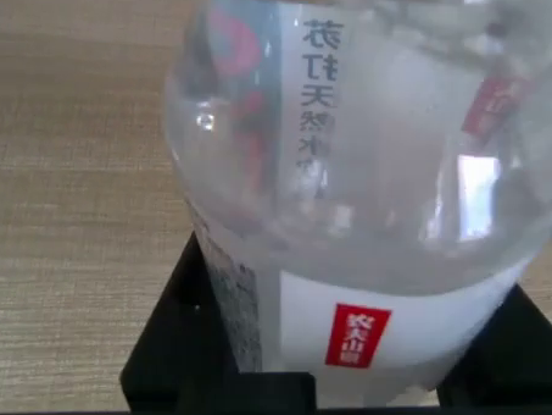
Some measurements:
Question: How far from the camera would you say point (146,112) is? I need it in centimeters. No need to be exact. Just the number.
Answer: 23

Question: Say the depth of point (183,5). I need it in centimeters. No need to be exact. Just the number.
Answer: 29

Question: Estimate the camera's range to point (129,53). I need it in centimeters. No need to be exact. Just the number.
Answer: 25

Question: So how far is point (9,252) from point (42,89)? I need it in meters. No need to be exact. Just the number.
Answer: 0.10

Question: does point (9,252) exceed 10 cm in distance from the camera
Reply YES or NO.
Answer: YES

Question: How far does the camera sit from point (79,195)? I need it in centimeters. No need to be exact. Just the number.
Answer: 20

